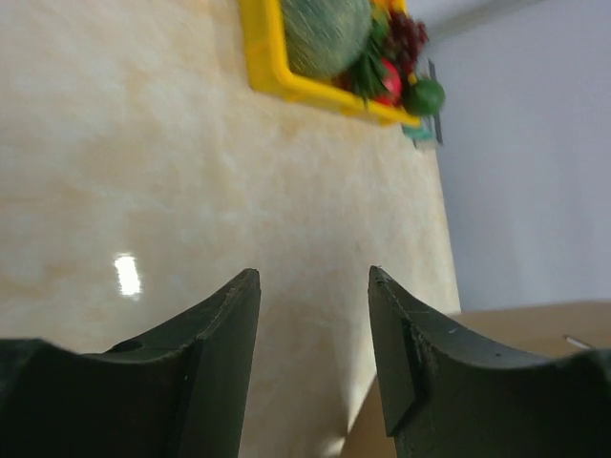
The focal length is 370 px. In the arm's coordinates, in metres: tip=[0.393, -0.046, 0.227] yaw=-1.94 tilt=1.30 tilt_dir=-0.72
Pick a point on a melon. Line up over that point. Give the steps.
Melon: at (326, 31)
Where the gripper would land: (105, 300)
Offset right in the image ≈ 0.135 m
Offset up in the image ≈ 0.275 m
Image right, in the arm's axes = (cos(yaw), sin(yaw)) = (cos(-1.94), sin(-1.94)) = (-0.361, -0.933)
Image up, in the arm's axes = (-sin(yaw), cos(yaw)) = (0.933, -0.361)
Move = offset right × image right + offset up × image up = 0.135 × (-0.361, -0.933) + 0.275 × (0.933, -0.361) = (0.208, -0.225) m
Target = tip + move = (0.393, -0.046) + (0.208, -0.225) = (0.601, -0.271) m
Length of the move = √(0.208² + (-0.225)²) = 0.306 m
Already lined up (within 0.02 m)? 0.306 ≥ 0.02, so no
